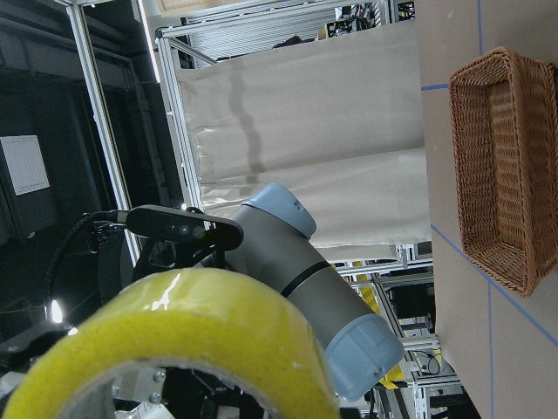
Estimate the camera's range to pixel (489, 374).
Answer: 888 mm
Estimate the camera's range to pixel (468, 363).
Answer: 1022 mm
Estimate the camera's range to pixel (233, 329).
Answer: 112 mm
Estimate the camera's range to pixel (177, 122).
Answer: 1752 mm
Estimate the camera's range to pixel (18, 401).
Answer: 112 mm
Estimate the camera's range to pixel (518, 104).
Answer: 504 mm
